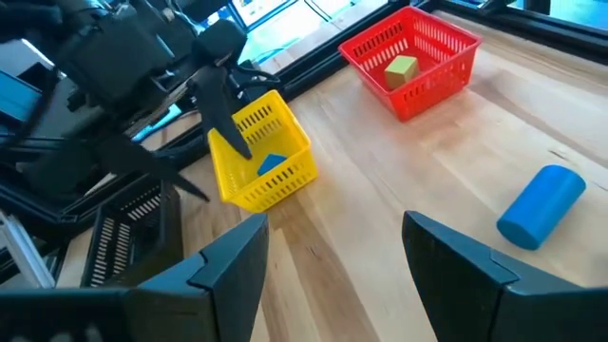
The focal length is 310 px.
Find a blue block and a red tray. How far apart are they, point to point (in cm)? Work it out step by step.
Blue block: pixel (541, 205), depth ≈ 22.1 cm
Red tray: pixel (412, 33), depth ≈ 43.6 cm
Difference in the image plane ≈ 22.1 cm
Depth difference = 43.6 - 22.1 = 21.5 cm
Distance = sqrt(difference in the image plane^2 + depth difference^2) = sqrt(22.1^2 + 21.5^2) = 30.8 cm
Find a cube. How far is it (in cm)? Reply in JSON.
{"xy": [402, 70], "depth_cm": 38.0}
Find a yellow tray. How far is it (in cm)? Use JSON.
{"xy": [271, 129], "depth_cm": 45.7}
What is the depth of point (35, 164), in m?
0.201
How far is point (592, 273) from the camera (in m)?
0.207
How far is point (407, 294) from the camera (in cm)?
24.9
